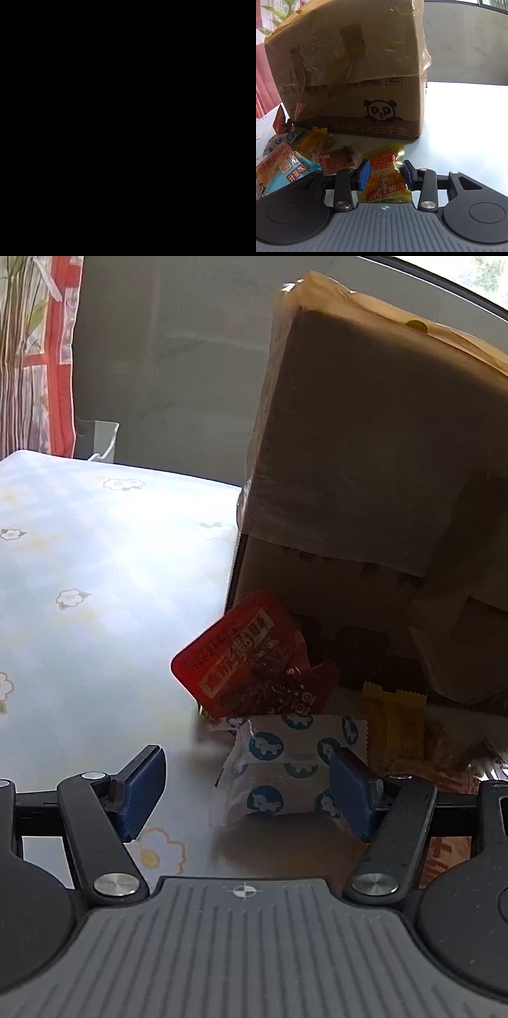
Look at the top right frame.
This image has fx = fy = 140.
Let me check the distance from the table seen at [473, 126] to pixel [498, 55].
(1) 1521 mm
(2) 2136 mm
1
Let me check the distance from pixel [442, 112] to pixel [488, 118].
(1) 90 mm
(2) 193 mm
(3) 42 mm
1
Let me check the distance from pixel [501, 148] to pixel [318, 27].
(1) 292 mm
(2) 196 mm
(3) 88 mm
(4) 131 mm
1
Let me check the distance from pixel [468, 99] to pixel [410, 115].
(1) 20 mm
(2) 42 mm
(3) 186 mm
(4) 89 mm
3
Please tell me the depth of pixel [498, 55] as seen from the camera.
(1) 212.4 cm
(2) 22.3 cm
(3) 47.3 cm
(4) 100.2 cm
4
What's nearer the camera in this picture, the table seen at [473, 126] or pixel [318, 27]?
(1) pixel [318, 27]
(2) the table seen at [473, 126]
1
